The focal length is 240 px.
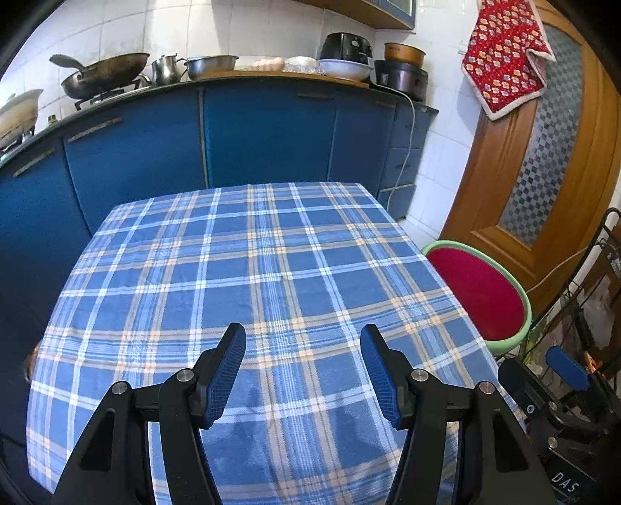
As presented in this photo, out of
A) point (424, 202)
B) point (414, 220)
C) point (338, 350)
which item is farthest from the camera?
point (414, 220)

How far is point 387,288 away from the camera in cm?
27.4

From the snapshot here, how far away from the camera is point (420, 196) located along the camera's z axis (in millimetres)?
1355

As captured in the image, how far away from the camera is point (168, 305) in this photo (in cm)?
23.3

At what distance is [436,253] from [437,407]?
0.411 m

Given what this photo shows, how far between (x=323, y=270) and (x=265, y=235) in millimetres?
103

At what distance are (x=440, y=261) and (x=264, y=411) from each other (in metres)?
0.418

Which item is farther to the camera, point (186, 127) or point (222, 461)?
point (186, 127)

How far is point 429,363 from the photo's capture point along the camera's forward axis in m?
0.200

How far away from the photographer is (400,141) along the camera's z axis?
102.2cm

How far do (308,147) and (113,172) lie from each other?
61.3 cm

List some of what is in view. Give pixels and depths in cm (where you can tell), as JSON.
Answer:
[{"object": "wire rack", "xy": [587, 293]}, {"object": "blue plaid cloth", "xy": [264, 280], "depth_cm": 27.3}, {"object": "wok", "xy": [105, 76]}]

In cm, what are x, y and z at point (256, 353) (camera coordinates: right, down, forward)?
(-4.4, 8.0, 20.3)

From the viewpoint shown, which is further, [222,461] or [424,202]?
[424,202]

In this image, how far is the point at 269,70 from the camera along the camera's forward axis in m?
0.550

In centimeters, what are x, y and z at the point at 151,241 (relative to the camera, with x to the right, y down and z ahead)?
(-23.6, -3.7, 31.3)

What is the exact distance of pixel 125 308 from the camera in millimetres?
220

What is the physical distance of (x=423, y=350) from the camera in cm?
21.0
